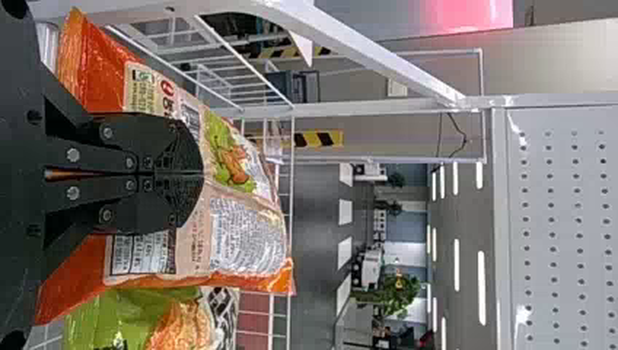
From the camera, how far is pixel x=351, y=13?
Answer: It's about 2286 millimeters away.
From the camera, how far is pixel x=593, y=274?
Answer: It's about 332 millimeters away.
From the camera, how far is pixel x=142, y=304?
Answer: It's about 244 millimeters away.
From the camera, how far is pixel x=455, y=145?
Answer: It's about 1892 millimeters away.
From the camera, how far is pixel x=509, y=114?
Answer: It's about 366 millimeters away.
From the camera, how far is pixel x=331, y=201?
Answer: It's about 6132 millimeters away.
